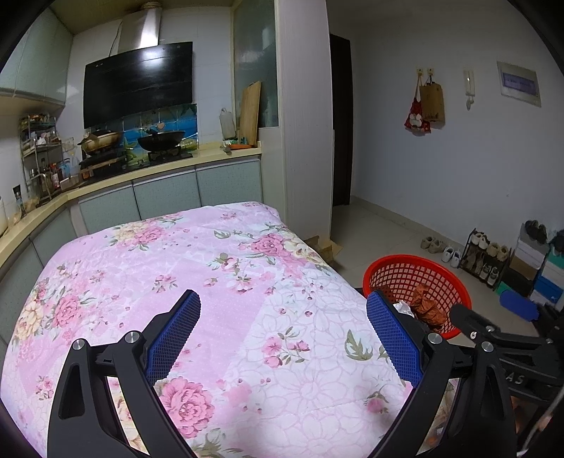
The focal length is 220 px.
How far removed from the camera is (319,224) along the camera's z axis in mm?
1279

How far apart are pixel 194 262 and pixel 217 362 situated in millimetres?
203

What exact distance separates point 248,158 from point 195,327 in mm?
1096

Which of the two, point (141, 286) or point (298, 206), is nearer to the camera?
point (141, 286)

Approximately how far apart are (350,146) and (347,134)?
0.154 m

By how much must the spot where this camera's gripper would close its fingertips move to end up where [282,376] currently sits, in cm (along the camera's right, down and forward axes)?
(0.1, 10.2, 4.7)

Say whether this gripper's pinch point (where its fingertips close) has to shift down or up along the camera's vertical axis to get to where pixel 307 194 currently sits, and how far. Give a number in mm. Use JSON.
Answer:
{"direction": "up", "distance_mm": 244}

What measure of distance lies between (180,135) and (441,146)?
199.4cm

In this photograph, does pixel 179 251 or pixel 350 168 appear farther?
pixel 350 168

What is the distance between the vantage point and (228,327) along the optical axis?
238mm

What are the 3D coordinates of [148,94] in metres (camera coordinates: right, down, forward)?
(-0.917, -0.955, 1.053)

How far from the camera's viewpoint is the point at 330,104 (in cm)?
98.3

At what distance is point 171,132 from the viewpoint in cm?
105.8

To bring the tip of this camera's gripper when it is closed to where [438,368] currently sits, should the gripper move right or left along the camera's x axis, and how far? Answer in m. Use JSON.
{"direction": "right", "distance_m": 0.052}

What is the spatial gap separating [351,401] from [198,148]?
1.710 meters

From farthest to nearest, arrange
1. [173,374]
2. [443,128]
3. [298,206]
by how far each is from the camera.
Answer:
[443,128] > [298,206] > [173,374]

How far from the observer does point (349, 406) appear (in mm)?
143

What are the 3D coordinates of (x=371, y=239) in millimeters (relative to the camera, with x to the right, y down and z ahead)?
(766, 50, 1758)

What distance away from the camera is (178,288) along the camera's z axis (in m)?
0.298

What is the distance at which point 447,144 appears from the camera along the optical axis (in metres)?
1.300

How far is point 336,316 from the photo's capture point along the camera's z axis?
0.793 feet

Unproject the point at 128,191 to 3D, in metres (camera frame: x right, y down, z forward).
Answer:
(-0.803, -0.224, 0.915)

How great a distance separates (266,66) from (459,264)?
189.5 cm

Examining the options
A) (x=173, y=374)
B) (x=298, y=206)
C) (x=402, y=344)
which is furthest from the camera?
(x=298, y=206)

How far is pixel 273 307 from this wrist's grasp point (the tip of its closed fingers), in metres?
0.145

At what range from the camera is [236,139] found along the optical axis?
1.492 meters
